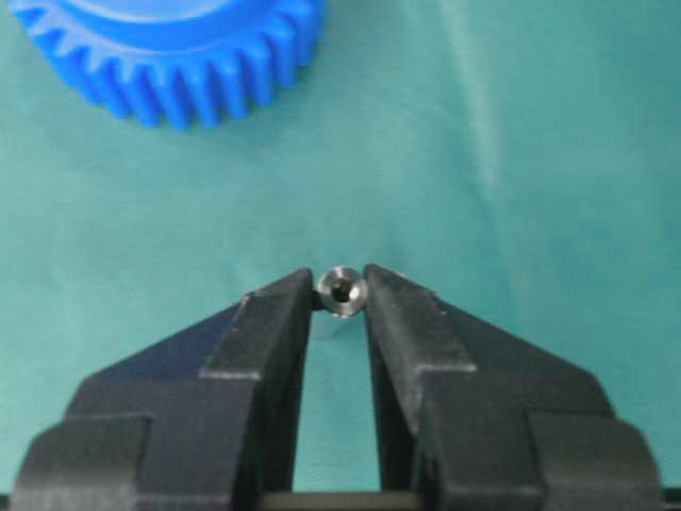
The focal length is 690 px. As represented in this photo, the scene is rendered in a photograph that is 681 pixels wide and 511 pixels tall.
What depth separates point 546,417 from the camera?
7.9 cm

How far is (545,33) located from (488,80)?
26 millimetres

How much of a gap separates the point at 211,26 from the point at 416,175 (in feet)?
0.243

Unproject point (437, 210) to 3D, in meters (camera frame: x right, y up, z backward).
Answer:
(0.031, 0.017, -0.210)

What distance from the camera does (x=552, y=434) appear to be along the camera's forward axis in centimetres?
7.6

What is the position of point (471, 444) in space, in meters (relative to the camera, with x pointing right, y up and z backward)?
(0.015, -0.020, -0.076)

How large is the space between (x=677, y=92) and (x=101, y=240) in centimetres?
18.6

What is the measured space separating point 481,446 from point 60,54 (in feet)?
0.518

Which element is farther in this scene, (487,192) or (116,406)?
(487,192)

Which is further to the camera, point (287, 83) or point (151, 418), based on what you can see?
point (287, 83)

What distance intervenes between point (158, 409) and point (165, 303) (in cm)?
12.2

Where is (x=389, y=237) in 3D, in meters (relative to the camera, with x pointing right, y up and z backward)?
(0.016, 0.008, -0.207)

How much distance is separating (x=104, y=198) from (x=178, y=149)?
26mm

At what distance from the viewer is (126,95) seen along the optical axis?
0.198 meters

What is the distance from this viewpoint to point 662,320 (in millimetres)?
205

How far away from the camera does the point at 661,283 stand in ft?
0.682

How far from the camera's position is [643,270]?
0.684 ft

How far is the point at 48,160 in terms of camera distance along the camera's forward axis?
20.7 centimetres

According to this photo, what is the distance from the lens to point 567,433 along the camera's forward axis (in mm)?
77

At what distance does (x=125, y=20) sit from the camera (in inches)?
6.83

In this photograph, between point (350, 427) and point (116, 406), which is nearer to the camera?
point (116, 406)
